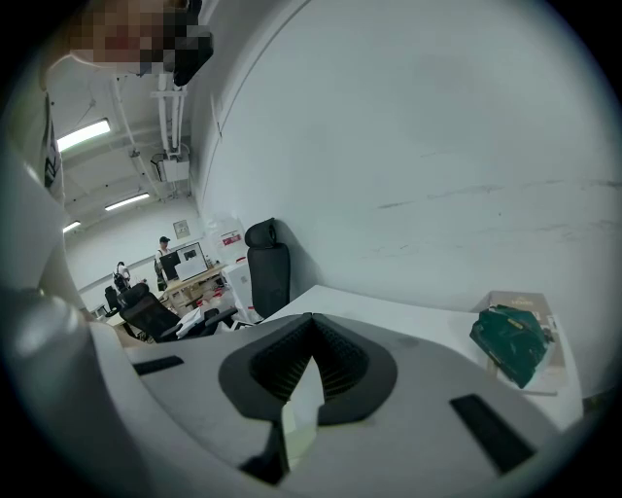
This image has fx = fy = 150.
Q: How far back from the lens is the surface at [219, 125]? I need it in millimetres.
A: 1097 mm
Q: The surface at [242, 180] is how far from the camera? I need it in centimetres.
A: 106.2 cm
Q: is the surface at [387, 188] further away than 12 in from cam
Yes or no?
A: Yes
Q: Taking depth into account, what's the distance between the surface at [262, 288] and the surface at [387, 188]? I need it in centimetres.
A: 92.7 cm
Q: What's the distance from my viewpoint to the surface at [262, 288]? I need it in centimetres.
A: 96.6 cm
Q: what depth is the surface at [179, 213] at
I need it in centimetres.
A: 437.2 cm
